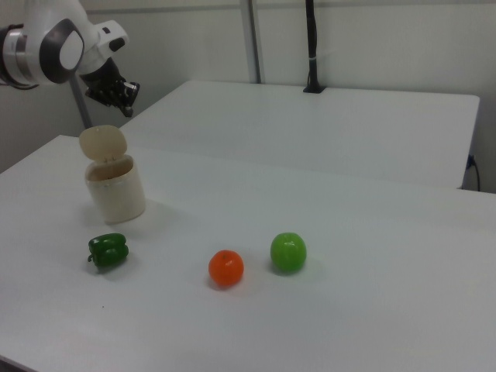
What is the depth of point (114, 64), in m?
0.973
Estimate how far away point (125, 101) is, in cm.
105.3
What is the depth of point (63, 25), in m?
0.806
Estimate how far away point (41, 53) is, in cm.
77.6
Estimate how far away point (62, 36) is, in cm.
79.6
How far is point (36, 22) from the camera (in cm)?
78.4
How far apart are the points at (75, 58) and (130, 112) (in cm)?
27.1
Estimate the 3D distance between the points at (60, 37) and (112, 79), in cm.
18.6
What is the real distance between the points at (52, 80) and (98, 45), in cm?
13.7
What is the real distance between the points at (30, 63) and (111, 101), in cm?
26.7
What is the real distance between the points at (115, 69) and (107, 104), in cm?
11.2
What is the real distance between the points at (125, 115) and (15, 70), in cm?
31.4
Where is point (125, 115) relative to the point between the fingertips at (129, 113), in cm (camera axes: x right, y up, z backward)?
-0.6, -0.6, 1.3
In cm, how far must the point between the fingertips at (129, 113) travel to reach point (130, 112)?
1.8
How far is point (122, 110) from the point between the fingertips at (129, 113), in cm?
2.8
